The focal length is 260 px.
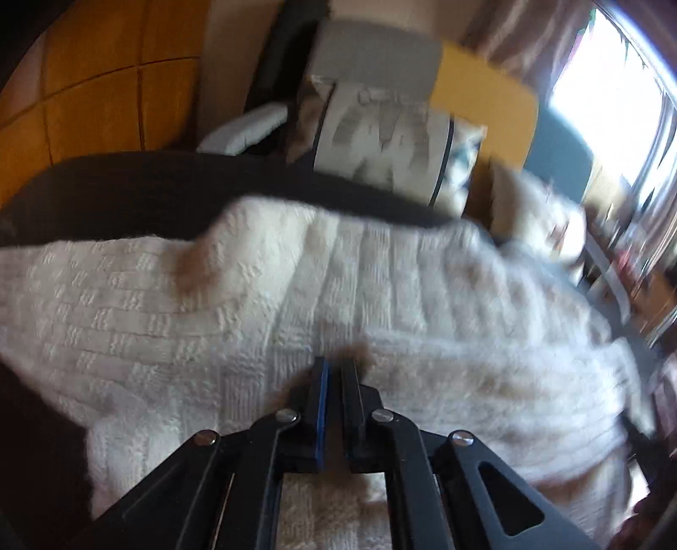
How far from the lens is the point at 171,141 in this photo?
2.581 ft

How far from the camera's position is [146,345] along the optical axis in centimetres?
10.9

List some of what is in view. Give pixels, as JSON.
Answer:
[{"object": "bright window", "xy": [609, 106]}]

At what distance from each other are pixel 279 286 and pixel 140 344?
0.283ft

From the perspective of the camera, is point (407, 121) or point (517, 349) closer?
point (517, 349)

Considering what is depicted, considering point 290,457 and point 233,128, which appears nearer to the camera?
point 290,457

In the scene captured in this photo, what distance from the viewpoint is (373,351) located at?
128mm

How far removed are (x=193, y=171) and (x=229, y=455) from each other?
29.3cm

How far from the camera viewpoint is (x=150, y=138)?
0.660 metres

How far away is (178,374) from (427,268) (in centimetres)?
17.3

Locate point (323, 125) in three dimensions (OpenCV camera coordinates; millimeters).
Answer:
(-24, -426, 546)

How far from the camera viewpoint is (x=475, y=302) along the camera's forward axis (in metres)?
0.169

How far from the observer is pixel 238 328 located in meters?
0.125

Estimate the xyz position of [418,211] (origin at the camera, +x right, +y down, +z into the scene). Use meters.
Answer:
(0.097, -0.097, 0.275)

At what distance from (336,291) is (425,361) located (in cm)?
6.4

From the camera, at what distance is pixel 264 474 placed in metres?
0.053

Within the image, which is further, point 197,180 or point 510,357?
point 197,180

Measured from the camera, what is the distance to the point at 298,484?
8.7 centimetres
